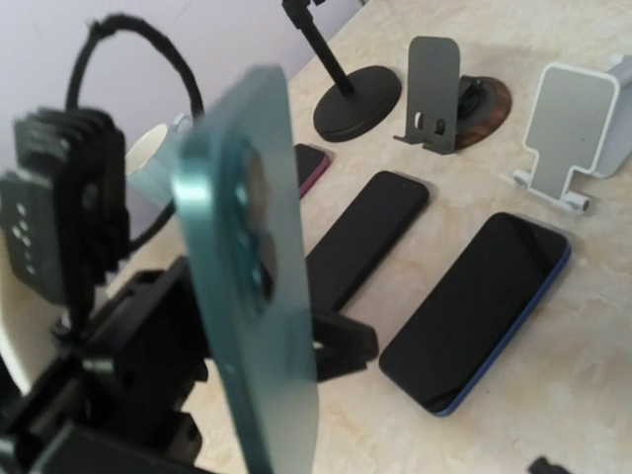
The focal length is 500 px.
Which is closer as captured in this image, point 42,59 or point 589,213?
point 589,213

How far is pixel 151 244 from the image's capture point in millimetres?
678

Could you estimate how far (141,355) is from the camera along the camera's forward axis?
6.63 inches

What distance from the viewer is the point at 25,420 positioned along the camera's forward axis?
0.458ft

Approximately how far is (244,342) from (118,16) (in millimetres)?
144

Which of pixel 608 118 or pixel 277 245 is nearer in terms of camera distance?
pixel 277 245

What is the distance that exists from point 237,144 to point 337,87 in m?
0.528

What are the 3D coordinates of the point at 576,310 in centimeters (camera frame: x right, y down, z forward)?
(16.6, 4.6, 29.2)

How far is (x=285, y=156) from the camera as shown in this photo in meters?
0.135

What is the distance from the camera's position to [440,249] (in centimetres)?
38.5

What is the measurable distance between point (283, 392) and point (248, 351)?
3.7 centimetres

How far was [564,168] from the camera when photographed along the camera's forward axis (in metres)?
0.330

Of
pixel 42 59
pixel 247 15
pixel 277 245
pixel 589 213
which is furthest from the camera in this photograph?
pixel 247 15

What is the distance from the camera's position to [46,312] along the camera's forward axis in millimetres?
166

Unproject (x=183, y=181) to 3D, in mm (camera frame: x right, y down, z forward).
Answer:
(-21, -9, 79)

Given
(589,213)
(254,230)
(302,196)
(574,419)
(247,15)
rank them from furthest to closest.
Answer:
(247,15)
(302,196)
(589,213)
(574,419)
(254,230)

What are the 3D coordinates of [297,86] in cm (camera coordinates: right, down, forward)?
(-1.9, -21.5, 70.2)

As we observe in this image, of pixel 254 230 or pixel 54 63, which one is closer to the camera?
pixel 254 230

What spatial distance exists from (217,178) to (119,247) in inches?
3.37

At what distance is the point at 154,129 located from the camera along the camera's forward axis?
0.606 m

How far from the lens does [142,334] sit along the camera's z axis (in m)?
0.170

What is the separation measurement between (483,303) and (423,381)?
0.066 m

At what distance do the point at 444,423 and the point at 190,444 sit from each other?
0.578 ft
